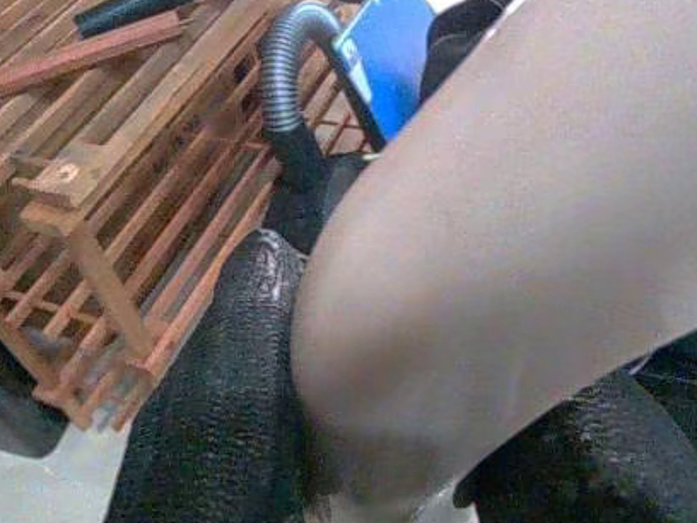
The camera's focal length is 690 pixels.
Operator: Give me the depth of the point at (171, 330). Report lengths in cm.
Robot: 61.6
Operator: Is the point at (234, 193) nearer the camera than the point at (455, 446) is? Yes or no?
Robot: no
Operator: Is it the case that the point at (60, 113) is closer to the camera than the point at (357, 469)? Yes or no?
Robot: no
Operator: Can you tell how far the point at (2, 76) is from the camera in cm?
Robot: 53.3
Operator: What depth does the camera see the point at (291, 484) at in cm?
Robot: 5.8
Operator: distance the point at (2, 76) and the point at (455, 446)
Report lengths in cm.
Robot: 57.1
